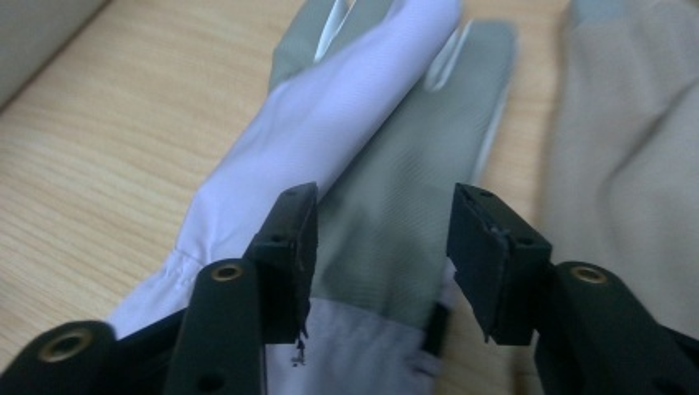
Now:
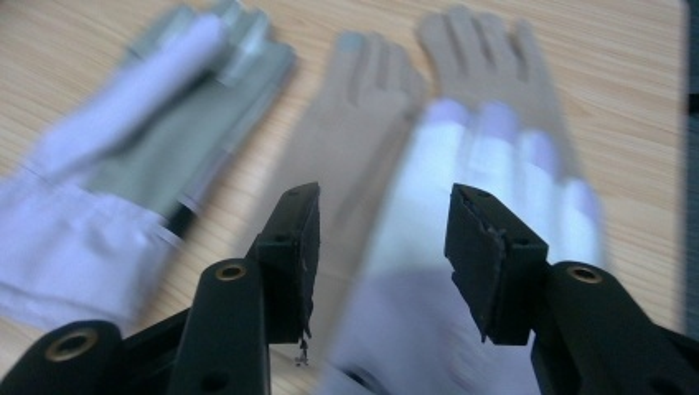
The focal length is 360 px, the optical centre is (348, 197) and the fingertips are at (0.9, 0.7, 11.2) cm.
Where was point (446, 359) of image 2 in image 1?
out of view
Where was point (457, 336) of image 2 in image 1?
out of view
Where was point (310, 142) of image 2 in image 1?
[585, 168]
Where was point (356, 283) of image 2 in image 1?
out of view
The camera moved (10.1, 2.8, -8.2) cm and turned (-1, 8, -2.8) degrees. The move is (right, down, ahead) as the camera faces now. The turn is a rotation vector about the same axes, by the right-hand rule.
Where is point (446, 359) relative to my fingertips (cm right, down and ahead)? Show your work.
Match in image 1: out of view, so can't triangulate
Depth ≈ 14.8 cm
Right of the camera = (x - centre x) * depth / focal length = (446 - 348) * 14.8 / 360 = 4.0 cm
Down from the camera = (y - centre y) * depth / focal length = (359 - 197) * 14.8 / 360 = 6.7 cm
From the fingertips = (right, down, depth) - fingertips = (4.0, 6.7, 14.8) - (0.9, 0.7, 11.2) = (3.1, 6.0, 3.6) cm
Would the fingertips close on that exact spot? no
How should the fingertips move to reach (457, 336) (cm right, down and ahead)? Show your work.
Match in image 1: out of view, so can't triangulate
Depth ≈ 15.0 cm
Right of the camera = (x - centre x) * depth / focal length = (457 - 348) * 15.0 / 360 = 4.5 cm
Down from the camera = (y - centre y) * depth / focal length = (336 - 197) * 15.0 / 360 = 5.8 cm
From the fingertips = (right, down, depth) - fingertips = (4.5, 5.8, 15.0) - (0.9, 0.7, 11.2) = (3.6, 5.1, 3.8) cm
Would the fingertips close on that exact spot? no
